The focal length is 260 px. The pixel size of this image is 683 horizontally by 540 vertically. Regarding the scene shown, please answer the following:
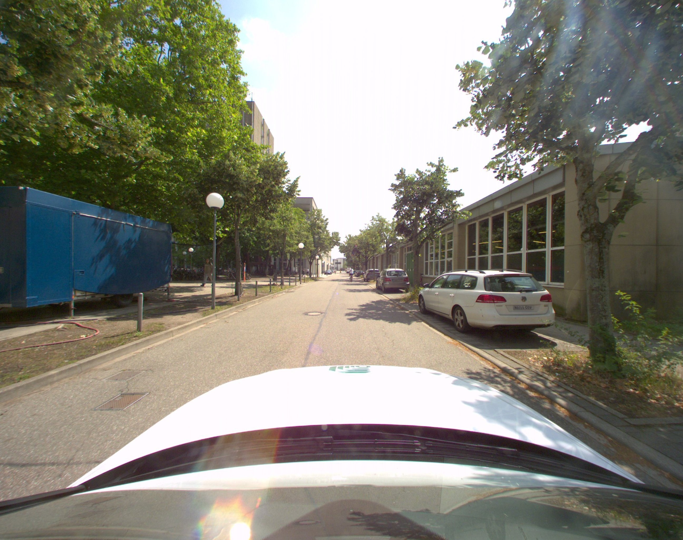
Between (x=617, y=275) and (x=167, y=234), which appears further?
(x=167, y=234)

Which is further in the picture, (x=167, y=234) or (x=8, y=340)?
(x=167, y=234)

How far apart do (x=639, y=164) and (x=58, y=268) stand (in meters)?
11.4

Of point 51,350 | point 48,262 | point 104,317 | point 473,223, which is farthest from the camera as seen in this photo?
point 473,223

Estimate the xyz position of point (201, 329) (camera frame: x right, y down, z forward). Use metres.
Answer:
(-3.63, 1.50, 6.40)

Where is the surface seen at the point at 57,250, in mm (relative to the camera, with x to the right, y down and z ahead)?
(-6904, -413, 6112)

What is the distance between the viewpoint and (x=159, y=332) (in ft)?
18.3

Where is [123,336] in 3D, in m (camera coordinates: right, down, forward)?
(-4.46, 1.35, 5.12)

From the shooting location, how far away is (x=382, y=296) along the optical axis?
14887mm

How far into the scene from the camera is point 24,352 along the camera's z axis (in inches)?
159

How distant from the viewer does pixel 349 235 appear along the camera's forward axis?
40598 mm

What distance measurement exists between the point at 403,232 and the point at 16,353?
1404 centimetres

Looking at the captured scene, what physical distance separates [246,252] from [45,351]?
46324 mm

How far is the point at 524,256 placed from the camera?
9.91 m

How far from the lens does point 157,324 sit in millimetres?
6212

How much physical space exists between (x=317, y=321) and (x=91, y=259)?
6.36m

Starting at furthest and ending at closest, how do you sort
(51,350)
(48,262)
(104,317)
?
(104,317), (48,262), (51,350)

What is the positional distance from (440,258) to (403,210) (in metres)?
6.83

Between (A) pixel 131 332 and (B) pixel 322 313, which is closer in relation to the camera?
(A) pixel 131 332

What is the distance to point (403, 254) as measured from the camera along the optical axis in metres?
29.9

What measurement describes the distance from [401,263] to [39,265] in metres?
27.7

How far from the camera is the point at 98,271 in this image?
7.13 m

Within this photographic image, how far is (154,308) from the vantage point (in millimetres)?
8319
